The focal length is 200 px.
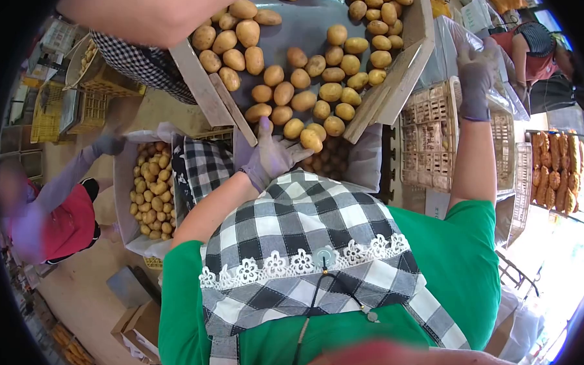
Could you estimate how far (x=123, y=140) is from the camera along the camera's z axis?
19.73 inches

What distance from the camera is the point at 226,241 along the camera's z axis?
214 millimetres

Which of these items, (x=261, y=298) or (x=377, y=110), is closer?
(x=261, y=298)

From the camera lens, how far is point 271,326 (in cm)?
13.6

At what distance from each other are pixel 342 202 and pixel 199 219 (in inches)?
8.56

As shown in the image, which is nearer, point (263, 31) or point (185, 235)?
point (185, 235)

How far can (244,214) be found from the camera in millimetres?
240

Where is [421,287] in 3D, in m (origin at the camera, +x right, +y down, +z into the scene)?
(0.123, 0.100, 0.140)

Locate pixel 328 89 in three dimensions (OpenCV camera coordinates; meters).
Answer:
(0.079, -0.205, 0.397)

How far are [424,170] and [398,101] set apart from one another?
0.33 m

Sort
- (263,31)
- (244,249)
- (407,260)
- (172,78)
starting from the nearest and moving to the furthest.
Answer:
(407,260) → (244,249) → (263,31) → (172,78)

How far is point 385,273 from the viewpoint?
6.38 inches

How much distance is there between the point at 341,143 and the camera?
80.1cm

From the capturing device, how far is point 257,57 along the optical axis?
0.35 meters

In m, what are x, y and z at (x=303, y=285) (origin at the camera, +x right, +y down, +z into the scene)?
(0.010, 0.097, 0.171)

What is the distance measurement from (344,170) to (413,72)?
1.736 feet

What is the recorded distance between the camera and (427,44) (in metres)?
0.29

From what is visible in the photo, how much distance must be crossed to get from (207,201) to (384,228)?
0.879ft

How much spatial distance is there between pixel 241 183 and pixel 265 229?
0.15m

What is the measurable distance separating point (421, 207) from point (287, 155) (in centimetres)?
65.5

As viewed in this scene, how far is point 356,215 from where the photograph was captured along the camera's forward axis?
21.8cm

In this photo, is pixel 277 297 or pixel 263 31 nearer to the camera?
pixel 277 297

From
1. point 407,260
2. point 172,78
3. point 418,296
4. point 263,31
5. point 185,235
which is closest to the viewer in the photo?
point 418,296
